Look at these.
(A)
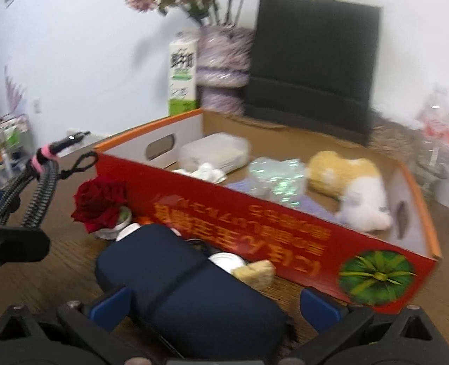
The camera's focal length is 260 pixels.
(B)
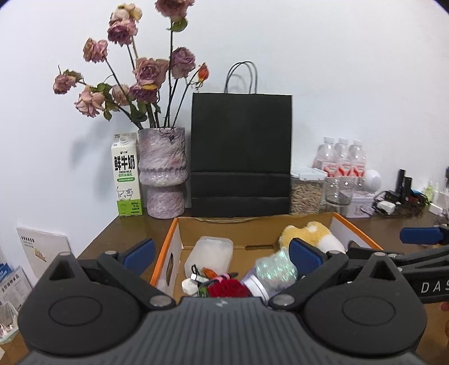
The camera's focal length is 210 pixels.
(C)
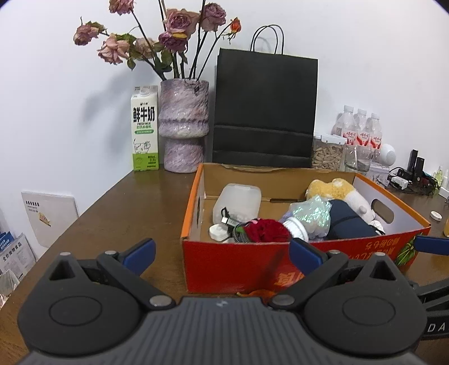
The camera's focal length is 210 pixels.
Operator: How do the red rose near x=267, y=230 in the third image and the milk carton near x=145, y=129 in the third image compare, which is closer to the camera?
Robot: I'd say the red rose.
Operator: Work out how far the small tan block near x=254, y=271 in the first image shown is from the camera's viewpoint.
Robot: Roughly 0.186 m.
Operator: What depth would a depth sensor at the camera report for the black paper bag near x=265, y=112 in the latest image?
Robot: 0.488 m.
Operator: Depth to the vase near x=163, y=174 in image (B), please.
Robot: I'd estimate 0.512 m.
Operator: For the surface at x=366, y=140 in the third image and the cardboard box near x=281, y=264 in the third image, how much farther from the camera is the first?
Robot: The surface at x=366, y=140 in the third image sits 0.383 m further back.
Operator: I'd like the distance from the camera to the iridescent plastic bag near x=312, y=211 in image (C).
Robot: Looks like 0.256 m.
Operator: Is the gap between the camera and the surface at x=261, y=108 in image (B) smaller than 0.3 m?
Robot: no
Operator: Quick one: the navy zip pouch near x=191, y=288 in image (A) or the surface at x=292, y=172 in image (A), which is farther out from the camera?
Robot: The surface at x=292, y=172 in image (A).
